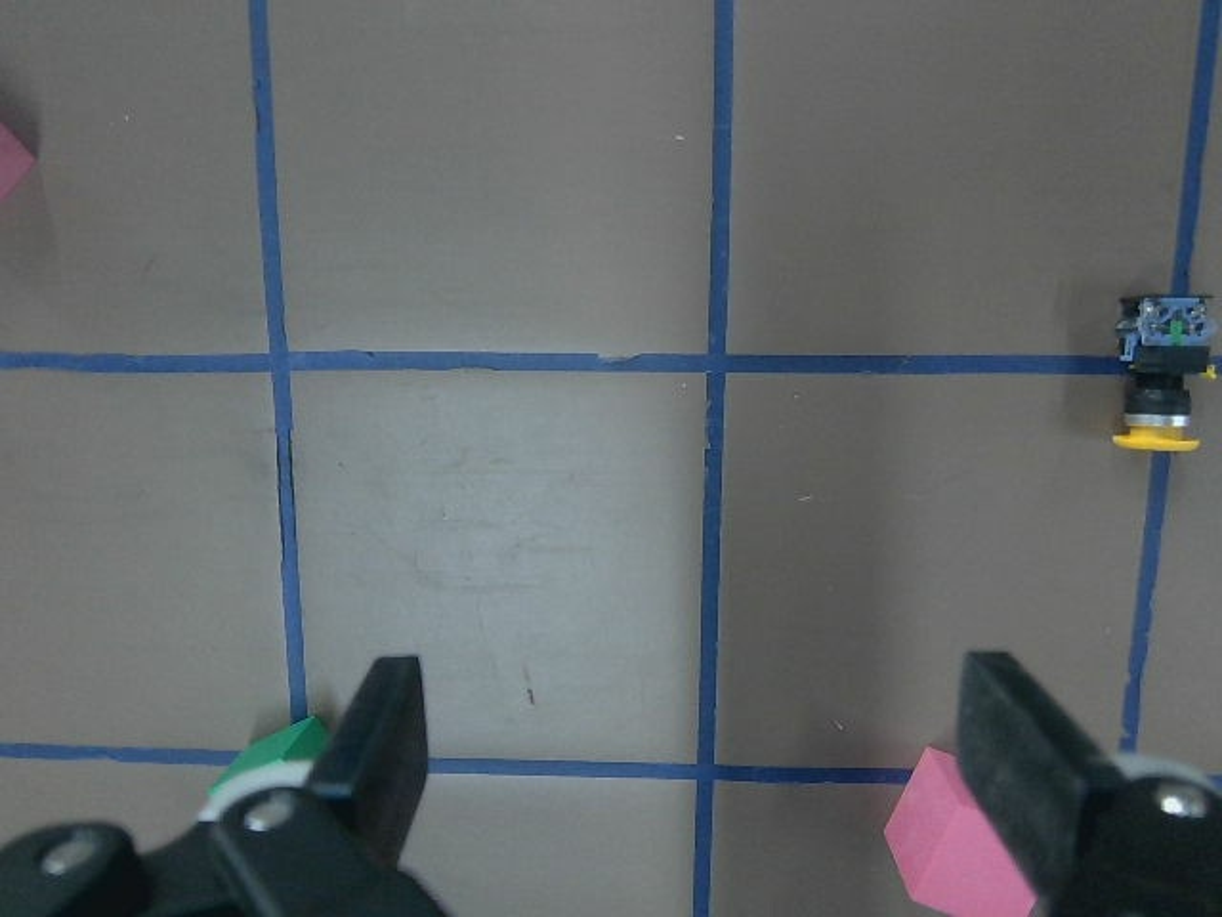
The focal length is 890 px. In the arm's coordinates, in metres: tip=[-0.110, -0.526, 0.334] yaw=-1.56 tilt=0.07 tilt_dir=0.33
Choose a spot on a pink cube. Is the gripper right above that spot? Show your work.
Pink cube: at (957, 868)
Spot straight below the gripper: (675, 441)
Offset right in the picture ~ 0.141 m
Offset up in the picture ~ -0.213 m
Picture right, in the arm's axes = (cos(yaw), sin(yaw)) = (cos(-1.56), sin(-1.56)) = (0.011, -1.000)
Picture up, in the arm's axes = (-sin(yaw), cos(yaw)) = (1.000, 0.011)
Move = offset right * picture right + offset up * picture up = 0.141 * (0.011, -1.000) + (-0.213) * (1.000, 0.011) = (-0.211, -0.143) m
Target = tip + move = (-0.110, -0.526) + (-0.211, -0.143) = (-0.321, -0.669) m
Distance to move = sqrt((-0.211)**2 + (-0.143)**2) = 0.255 m
Lined up (within 0.02 m)? 0.255 >= 0.02, so no
